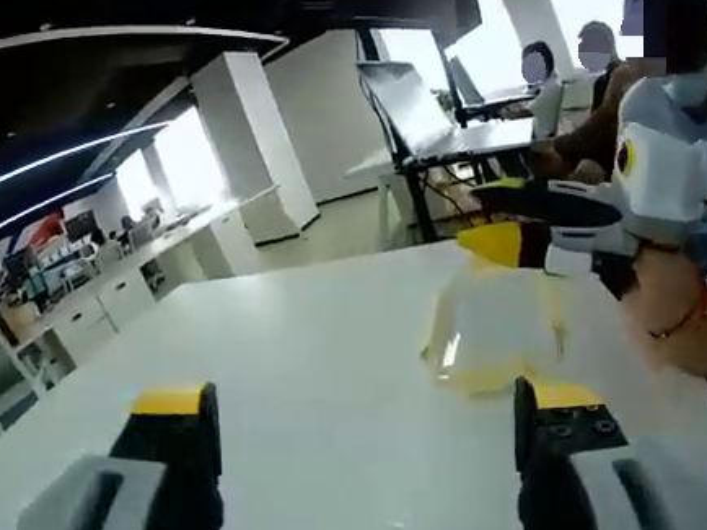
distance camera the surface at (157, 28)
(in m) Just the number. 2.14
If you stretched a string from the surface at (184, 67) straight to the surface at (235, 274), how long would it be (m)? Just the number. 2.92
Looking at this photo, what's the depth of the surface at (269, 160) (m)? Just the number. 4.03
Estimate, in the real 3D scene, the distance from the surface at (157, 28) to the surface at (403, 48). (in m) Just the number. 2.83
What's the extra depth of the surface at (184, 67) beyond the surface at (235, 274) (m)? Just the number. 0.59
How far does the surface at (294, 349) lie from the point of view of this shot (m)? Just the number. 0.48
